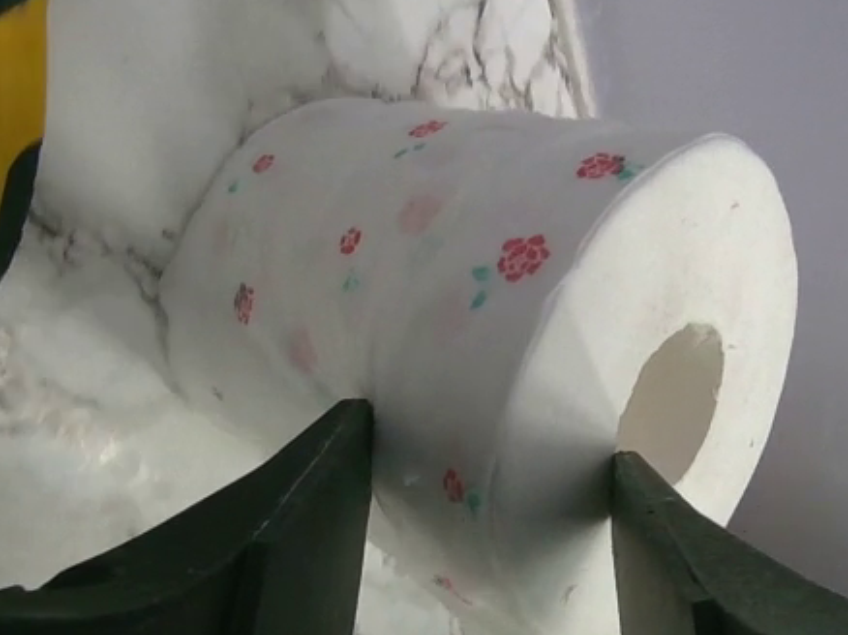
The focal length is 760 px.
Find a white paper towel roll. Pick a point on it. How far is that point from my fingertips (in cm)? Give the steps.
Where the fingertips would meet: at (499, 467), depth ~ 14.9 cm
White paper towel roll: at (546, 295), depth ~ 11.8 cm
Ahead = object depth - fingertip depth = 11.8 - 14.9 = -3.1 cm
Right of the fingertips ~ 0.9 cm
Down from the fingertips ~ -3.1 cm
Total distance = sqrt(ahead**2 + right**2 + down**2) = sqrt((-3.1)**2 + 0.9**2 + (-3.1)**2) = 4.5 cm
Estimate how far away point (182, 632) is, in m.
0.06
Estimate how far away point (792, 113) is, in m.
0.27
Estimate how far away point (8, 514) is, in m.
0.17
